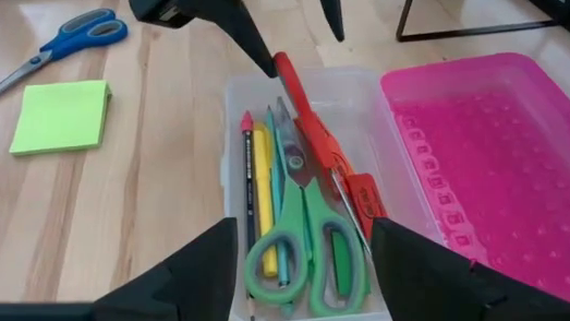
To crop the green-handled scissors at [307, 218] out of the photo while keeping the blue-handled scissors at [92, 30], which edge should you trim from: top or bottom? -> bottom
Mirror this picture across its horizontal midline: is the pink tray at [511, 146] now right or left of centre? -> right
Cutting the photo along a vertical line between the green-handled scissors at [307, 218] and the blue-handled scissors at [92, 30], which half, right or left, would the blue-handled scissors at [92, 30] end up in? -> left
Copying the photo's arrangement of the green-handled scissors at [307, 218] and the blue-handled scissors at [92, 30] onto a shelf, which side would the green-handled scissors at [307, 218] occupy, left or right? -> right
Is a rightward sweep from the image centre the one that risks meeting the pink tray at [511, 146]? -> yes
